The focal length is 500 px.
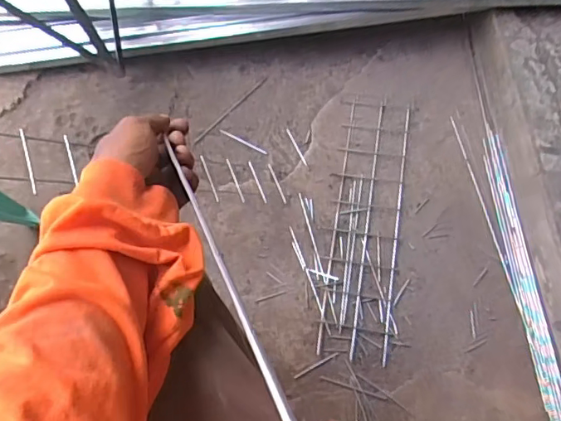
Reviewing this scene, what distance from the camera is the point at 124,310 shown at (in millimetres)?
299

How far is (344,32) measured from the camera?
108.0 centimetres

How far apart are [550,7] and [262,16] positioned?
54.9cm

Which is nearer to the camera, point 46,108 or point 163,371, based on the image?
point 163,371

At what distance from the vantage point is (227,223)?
919 millimetres

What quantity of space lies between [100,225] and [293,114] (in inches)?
28.43

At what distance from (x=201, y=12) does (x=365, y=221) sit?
537 mm

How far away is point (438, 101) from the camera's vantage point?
98.9 cm

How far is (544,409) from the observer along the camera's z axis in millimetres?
776

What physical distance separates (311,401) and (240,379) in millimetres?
468

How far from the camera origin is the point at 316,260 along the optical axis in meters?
0.882

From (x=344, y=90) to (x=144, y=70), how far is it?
1.376 feet

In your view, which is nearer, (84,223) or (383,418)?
(84,223)

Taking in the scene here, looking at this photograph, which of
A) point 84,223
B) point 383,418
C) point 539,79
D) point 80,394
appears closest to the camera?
point 80,394

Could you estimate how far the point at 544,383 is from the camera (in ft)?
2.589

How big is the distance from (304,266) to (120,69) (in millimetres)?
545

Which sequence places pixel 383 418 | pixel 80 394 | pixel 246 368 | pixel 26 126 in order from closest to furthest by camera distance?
pixel 80 394, pixel 246 368, pixel 383 418, pixel 26 126

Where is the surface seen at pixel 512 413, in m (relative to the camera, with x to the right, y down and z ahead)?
(0.355, 0.310, 0.771)

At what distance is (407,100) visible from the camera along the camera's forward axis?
3.284 feet

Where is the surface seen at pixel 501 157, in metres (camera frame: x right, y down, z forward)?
(0.409, -0.098, 0.933)

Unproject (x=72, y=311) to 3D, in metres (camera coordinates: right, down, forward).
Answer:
(-0.116, 0.056, 0.281)

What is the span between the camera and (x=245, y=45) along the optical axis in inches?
42.10

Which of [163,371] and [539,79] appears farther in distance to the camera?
[539,79]
